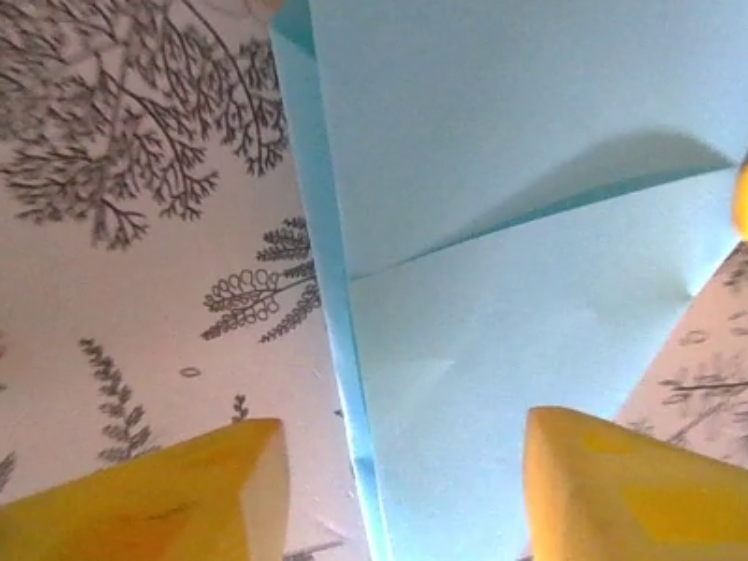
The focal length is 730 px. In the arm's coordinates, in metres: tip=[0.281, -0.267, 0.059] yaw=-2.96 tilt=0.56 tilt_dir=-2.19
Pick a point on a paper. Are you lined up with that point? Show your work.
Paper: pixel (539, 71)
Going straight down, the gripper lands at: (307, 352)
Error right in the image: about 0.046 m
Error up in the image: about 0.051 m
Image right, in the arm's axes = (cos(yaw), sin(yaw)) = (cos(-2.96), sin(-2.96)) = (-0.984, -0.181)
Image up, in the arm's axes = (-sin(yaw), cos(yaw)) = (0.181, -0.984)
Move = error right * image right + error up * image up = 0.046 * (-0.984, -0.181) + 0.051 * (0.181, -0.984) = (-0.036, -0.059) m
Goal = tip + move = (0.281, -0.267) + (-0.036, -0.059) = (0.245, -0.326) m
Length of the move = sqrt((-0.036)^2 + (-0.059)^2) = 0.069 m
Lined up (within 0.02 m)? 0.069 >= 0.02, so no
